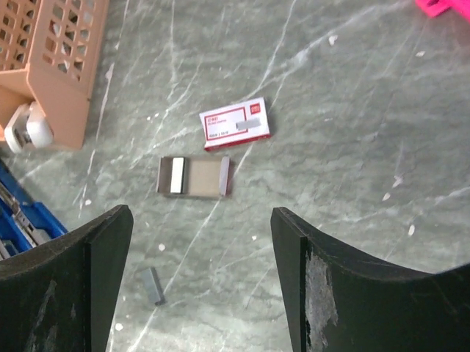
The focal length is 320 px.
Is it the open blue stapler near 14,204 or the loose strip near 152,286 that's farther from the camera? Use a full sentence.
Ranking the open blue stapler near 14,204 and the loose strip near 152,286 by depth, the farther comes out as the open blue stapler.
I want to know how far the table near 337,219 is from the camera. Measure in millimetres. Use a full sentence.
The z-distance from the camera to the table near 337,219 is 275 mm.
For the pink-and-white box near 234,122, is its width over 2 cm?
yes
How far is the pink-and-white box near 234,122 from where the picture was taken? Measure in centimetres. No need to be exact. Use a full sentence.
In this image, the depth of the pink-and-white box near 234,122 is roughly 31 cm.
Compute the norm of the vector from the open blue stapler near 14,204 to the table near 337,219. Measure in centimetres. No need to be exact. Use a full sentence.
The 3D distance between the open blue stapler near 14,204 and the table near 337,219 comes to 36 cm.
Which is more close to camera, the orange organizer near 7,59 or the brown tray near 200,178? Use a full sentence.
The orange organizer near 7,59 and the brown tray near 200,178 differ in depth, and the closer of them is the brown tray.
